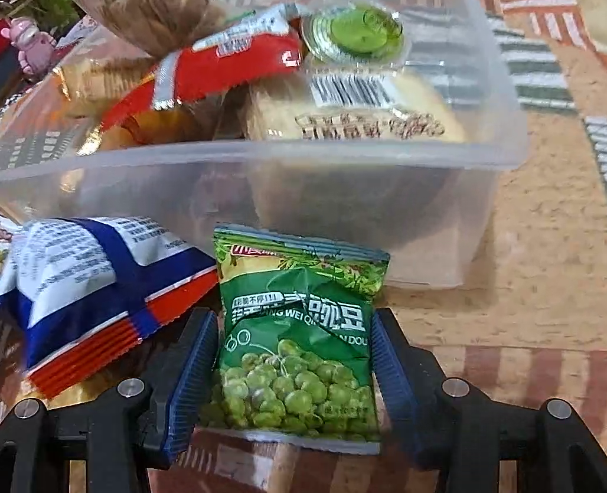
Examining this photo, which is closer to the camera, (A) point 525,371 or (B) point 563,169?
(A) point 525,371

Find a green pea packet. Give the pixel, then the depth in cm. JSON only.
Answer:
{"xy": [298, 340], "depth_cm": 10.2}

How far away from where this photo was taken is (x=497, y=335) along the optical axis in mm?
111

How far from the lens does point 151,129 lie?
0.14 m

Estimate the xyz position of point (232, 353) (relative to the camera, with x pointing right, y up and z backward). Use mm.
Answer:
(-21, -32, -104)

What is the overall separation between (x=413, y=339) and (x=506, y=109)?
7.9 centimetres

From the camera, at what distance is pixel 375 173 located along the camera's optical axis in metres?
0.08

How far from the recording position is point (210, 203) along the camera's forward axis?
11.0cm

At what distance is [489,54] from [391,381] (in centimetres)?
9.3

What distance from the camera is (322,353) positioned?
0.10 meters

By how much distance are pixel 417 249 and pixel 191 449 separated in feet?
0.34

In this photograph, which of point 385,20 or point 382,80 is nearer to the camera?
point 382,80

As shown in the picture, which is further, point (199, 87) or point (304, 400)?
point (199, 87)

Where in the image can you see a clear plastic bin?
[242, 187]

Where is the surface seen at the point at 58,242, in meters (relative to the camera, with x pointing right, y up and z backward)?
(-0.077, 0.001, -0.097)

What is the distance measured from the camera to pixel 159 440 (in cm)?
6.3

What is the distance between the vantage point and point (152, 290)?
120 mm

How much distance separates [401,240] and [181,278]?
0.264 ft

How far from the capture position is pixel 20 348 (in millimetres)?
171
